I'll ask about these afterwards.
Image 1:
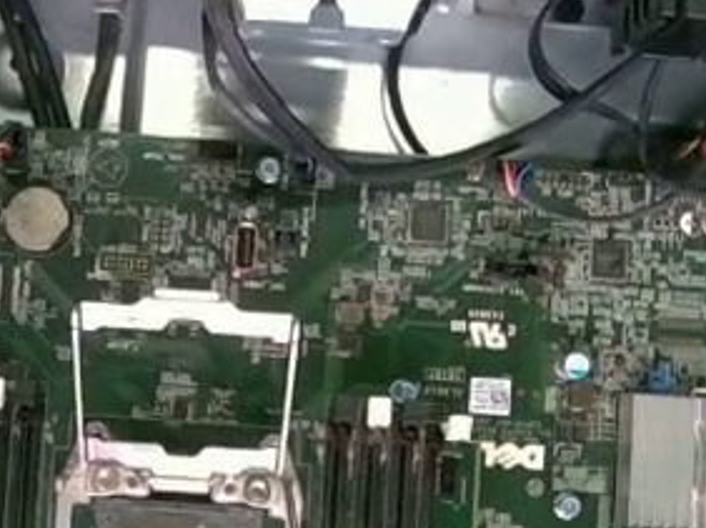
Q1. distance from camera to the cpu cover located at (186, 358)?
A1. 30.5 cm

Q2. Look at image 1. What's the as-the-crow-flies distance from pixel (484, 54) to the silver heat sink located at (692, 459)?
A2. 14.7 cm

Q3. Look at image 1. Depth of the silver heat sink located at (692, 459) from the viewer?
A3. 31.4 cm

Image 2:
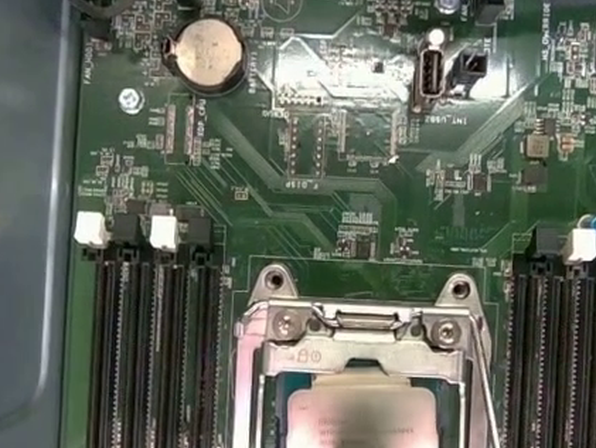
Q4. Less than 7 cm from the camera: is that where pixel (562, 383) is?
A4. no

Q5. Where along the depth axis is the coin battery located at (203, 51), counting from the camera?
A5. 17.0 cm

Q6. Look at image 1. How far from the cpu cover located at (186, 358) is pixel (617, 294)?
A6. 13.8 cm

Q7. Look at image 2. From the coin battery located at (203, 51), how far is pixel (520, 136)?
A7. 9.8 cm

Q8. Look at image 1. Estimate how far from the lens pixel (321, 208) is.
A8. 31.8 cm

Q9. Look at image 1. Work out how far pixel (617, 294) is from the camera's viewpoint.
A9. 32.8 cm

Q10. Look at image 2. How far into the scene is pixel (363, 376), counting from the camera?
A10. 15.8 cm

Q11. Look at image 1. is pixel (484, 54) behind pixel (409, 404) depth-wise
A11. yes

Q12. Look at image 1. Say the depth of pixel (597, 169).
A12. 33.6 cm

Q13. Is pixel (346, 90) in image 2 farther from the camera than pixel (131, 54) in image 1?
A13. no

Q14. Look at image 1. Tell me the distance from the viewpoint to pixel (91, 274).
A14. 30.5 cm

